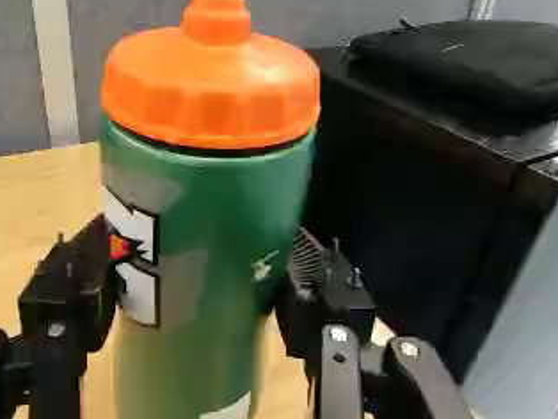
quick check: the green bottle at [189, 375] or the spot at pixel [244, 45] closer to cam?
The spot at pixel [244, 45].
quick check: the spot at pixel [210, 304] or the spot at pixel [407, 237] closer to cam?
The spot at pixel [210, 304].
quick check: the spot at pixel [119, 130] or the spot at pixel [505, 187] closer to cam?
The spot at pixel [119, 130].
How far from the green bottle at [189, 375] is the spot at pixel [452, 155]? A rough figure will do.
390 mm
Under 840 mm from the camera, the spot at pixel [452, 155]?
Yes
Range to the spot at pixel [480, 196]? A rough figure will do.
The depth is 457 mm.
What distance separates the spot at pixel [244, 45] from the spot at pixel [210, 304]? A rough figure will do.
Close to 81 mm.
